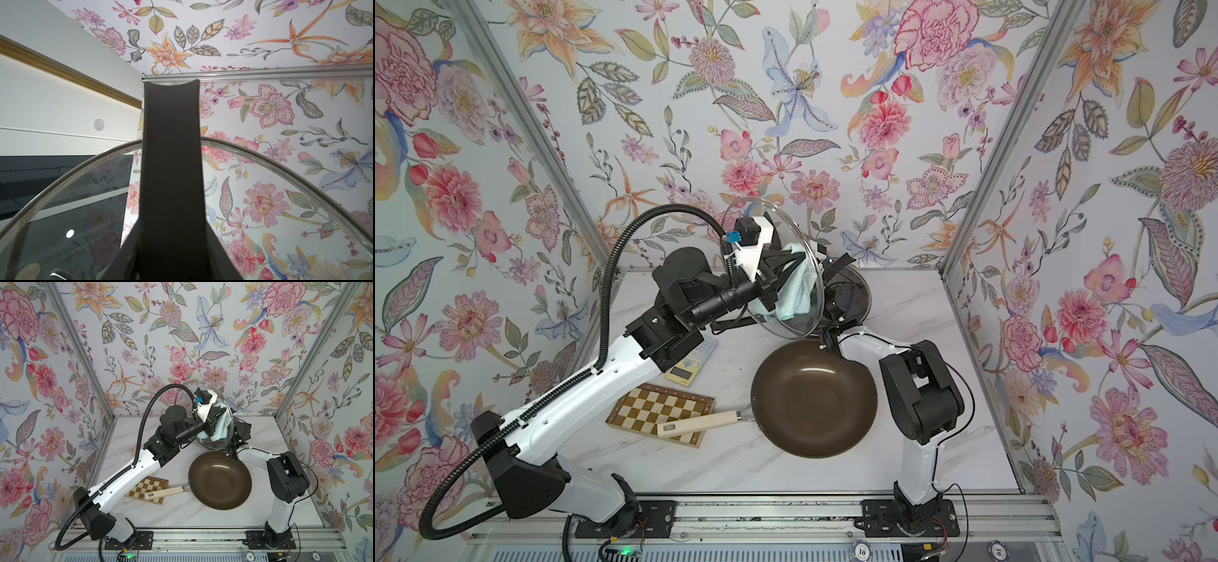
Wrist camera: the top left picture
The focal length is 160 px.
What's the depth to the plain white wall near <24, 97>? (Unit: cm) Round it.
~117 centimeters
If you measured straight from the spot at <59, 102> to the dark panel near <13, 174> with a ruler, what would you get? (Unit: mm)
~1209 millimeters
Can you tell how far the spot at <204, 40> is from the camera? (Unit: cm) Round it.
~51 centimeters
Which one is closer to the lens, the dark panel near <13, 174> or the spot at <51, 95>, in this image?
the spot at <51, 95>
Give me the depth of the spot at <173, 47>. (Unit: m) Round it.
~0.57 meters
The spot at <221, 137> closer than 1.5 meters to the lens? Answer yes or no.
yes
